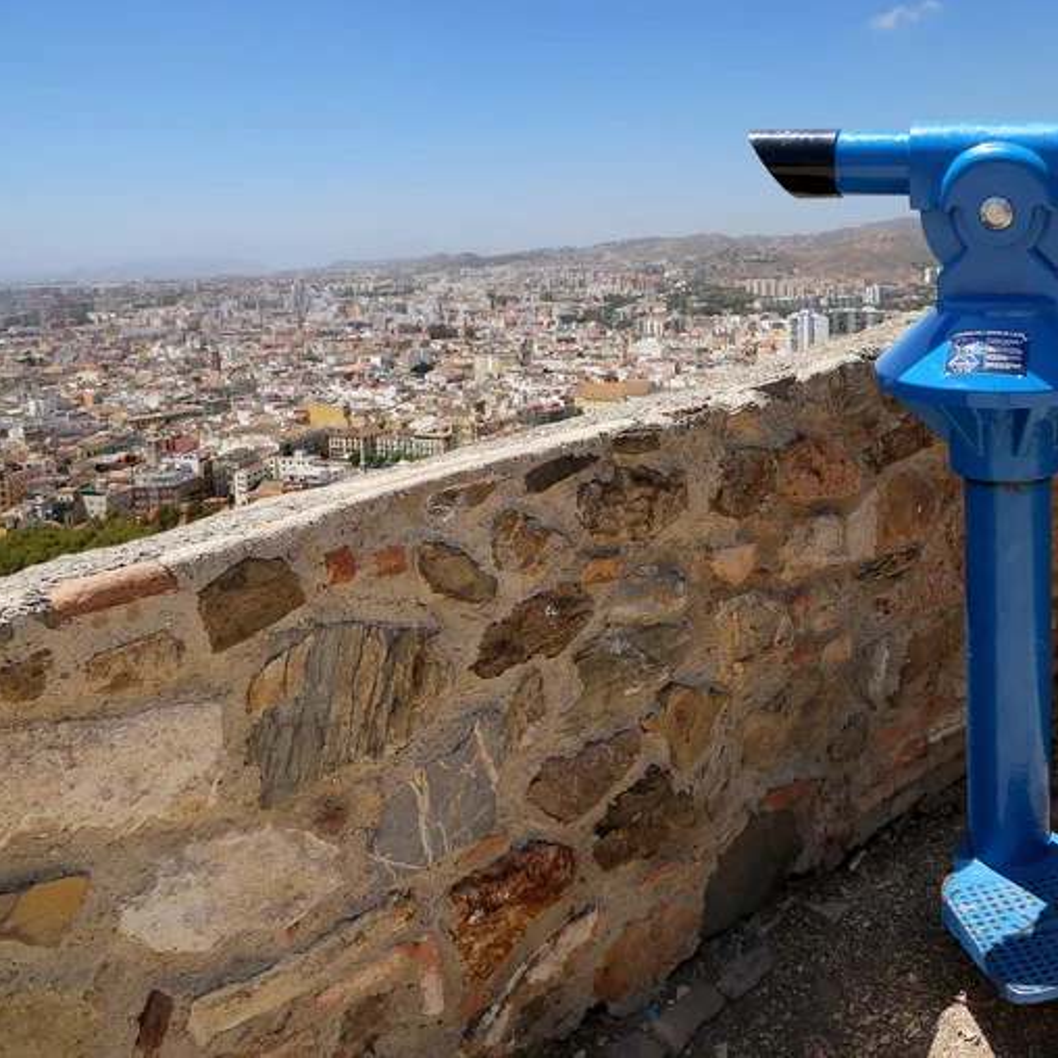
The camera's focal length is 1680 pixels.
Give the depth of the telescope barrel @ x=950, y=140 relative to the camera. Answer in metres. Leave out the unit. 2.67
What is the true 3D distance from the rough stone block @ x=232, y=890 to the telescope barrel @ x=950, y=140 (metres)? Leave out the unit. 1.62
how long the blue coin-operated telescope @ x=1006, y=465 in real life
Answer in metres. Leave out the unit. 1.43
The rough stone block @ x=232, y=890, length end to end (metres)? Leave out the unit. 0.34
